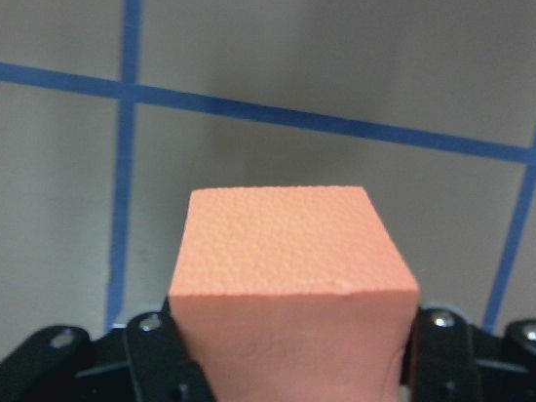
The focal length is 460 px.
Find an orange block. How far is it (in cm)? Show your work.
Pixel: (293, 294)
Edges: (170, 294), (417, 294)
Size in pixels = 417 - 170 = 247 px
Real size ≈ 5.9 cm
Depth = focal length * real size / size in pixels = 460 * 5.9 / 247 = 11.0 cm
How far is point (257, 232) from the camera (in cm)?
13.0
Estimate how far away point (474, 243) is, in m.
0.283
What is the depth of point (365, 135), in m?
0.263
